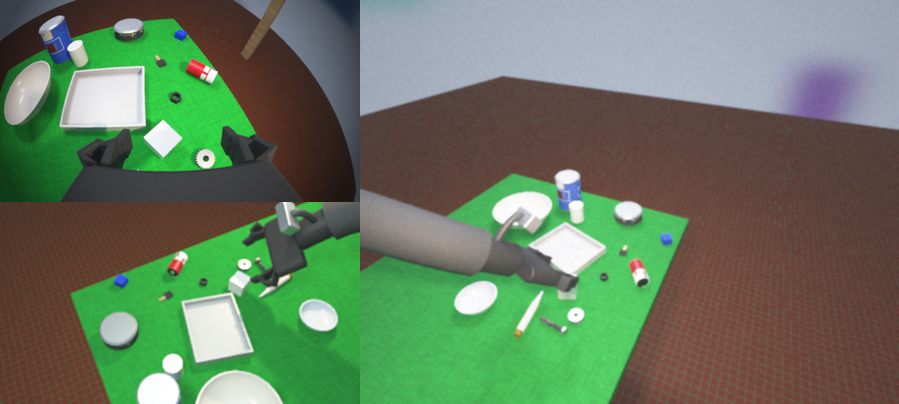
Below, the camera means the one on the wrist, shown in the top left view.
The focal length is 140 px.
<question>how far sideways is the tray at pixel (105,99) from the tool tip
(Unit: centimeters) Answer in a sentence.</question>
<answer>The left/right gap between the gripper fingers and the tray at pixel (105,99) measures 13.1 centimeters left.</answer>
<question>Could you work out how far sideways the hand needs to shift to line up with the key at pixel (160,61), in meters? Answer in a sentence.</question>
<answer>Seen from the wrist camera, the key at pixel (160,61) is offset from the fingertips by 0.033 meters left.</answer>
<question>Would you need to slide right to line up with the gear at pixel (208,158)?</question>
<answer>yes</answer>
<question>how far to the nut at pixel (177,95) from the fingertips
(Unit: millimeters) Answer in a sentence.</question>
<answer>The gap from the gripper tips to the nut at pixel (177,95) is around 135 millimeters.</answer>
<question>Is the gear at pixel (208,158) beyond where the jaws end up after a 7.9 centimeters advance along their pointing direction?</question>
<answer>no</answer>
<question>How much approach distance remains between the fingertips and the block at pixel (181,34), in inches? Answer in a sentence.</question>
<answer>The fingertips would draw level with the block at pixel (181,34) after a forward move of 10.4 inches.</answer>
